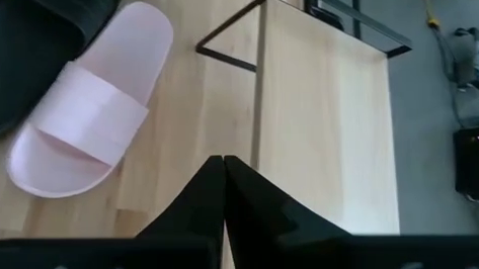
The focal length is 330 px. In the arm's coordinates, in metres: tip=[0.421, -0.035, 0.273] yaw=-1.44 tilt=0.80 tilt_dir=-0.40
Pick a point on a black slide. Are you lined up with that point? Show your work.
Black slide: pixel (55, 2)
Where the gripper would land if lowered vertically: (83, 200)
Gap right in the picture: about -0.057 m
Gap up in the picture: about 0.186 m
Picture right, in the arm's axes = (cos(yaw), sin(yaw)) = (cos(-1.44), sin(-1.44)) = (0.130, -0.991)
Picture up, in the arm's axes = (-sin(yaw), cos(yaw)) = (0.991, 0.130)
Move = gap right * picture right + gap up * picture up = -0.057 * (0.130, -0.991) + 0.186 * (0.991, 0.130) = (0.177, 0.081) m
Goal = tip + move = (0.421, -0.035) + (0.177, 0.081) = (0.598, 0.046) m
Distance to move = sqrt(0.177^2 + 0.081^2) = 0.195 m
Lined up (within 0.02 m)? 0.195 >= 0.02, so no
